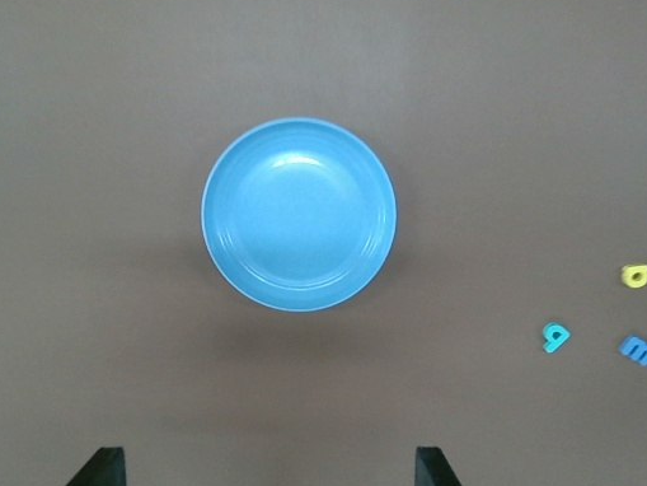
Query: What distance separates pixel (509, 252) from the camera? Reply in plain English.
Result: Roughly 54.4 cm.
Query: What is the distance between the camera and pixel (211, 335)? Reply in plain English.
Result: Estimated at 54.7 cm.
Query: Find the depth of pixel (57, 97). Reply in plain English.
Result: Close to 49.7 cm.
